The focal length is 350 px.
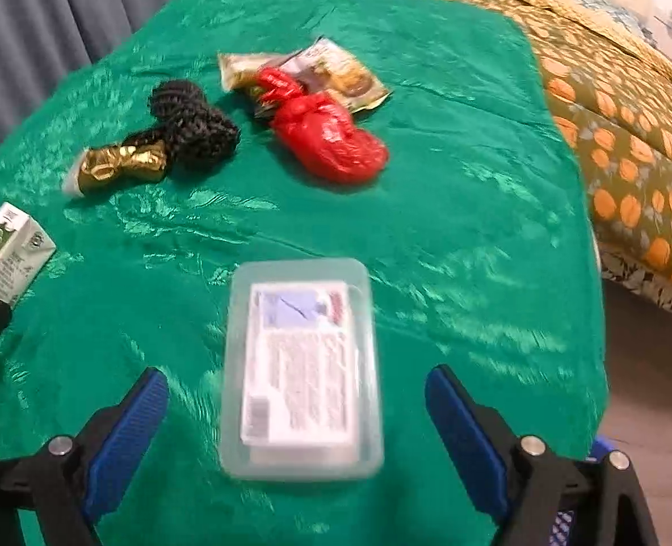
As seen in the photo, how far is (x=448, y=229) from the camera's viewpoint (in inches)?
8.02

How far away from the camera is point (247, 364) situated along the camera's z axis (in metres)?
0.126

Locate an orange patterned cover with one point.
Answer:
[663, 151]

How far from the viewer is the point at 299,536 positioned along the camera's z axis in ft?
0.377

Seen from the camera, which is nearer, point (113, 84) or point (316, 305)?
point (316, 305)

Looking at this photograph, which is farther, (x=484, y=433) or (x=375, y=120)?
(x=375, y=120)

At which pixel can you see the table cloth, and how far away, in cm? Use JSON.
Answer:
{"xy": [465, 219], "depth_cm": 20.8}

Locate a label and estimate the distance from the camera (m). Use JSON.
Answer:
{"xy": [303, 370], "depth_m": 0.123}

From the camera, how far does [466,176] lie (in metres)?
0.232

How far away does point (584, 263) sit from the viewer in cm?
19.0

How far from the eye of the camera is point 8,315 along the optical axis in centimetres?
13.7

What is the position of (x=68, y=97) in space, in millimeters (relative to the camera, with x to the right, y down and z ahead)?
(-351, -245, 325)

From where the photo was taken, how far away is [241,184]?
0.729 ft

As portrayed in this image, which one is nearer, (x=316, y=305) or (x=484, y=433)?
(x=484, y=433)

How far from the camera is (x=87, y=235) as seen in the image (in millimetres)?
197

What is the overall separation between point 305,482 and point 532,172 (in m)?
0.261

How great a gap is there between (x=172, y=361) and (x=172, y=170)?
0.149 m

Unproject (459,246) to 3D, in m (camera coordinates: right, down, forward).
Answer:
(0.073, -0.016, 0.197)

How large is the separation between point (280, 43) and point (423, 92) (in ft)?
0.641

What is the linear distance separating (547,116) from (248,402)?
1.245 ft
